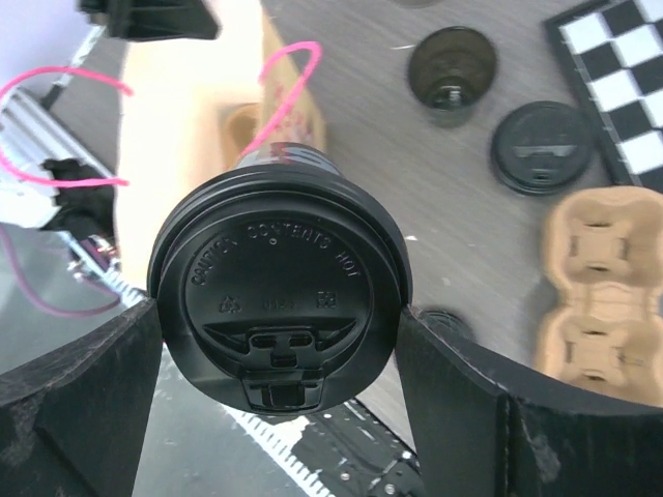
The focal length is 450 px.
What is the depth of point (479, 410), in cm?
8.1
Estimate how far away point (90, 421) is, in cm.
8.8
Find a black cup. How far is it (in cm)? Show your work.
Pixel: (454, 61)
Endpoints: (427, 108), (475, 31)
Span in pixels = sqrt((475 - 427)^2 + (108 - 31)^2) = 91 px
Actual span ≈ 9.7 cm
Depth = focal length * actual span / span in pixels = 450 * 9.7 / 91 = 48.0 cm
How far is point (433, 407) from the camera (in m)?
0.105
